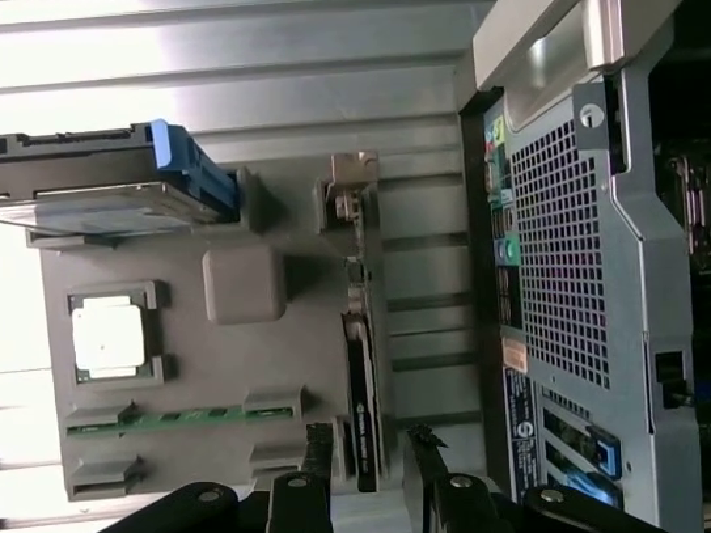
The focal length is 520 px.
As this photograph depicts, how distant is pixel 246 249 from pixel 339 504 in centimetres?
22.2

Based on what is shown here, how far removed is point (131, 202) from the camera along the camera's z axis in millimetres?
205

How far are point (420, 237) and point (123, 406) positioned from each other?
0.22 m

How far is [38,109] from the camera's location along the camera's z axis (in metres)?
0.34

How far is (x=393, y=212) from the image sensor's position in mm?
343

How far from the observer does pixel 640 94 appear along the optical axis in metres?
0.19

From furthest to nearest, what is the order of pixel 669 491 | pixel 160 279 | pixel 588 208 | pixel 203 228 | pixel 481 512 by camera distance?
pixel 160 279 → pixel 203 228 → pixel 588 208 → pixel 669 491 → pixel 481 512

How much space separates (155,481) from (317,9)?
1.069 ft

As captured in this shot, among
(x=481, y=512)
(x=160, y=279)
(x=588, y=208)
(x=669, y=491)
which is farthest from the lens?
(x=160, y=279)

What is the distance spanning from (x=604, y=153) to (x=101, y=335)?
0.29 m

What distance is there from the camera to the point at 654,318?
0.17m

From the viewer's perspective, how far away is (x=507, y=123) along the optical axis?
0.29 meters

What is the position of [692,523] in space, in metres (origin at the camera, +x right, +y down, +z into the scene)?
(0.117, 0.089, 0.176)

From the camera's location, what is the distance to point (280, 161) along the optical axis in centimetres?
33.4

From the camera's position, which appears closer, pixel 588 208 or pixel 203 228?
pixel 588 208

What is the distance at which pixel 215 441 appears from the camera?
1.079ft

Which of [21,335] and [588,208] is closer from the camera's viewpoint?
[588,208]

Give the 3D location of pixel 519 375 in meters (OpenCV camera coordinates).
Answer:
(0.104, 0.069, 0.326)

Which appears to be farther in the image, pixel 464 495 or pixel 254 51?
pixel 254 51

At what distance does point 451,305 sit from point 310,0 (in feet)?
0.72

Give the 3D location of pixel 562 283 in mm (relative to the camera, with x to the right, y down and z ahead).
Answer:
(95, 8, 237)

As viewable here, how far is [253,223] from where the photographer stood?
0.31 m

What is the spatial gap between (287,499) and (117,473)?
0.848ft
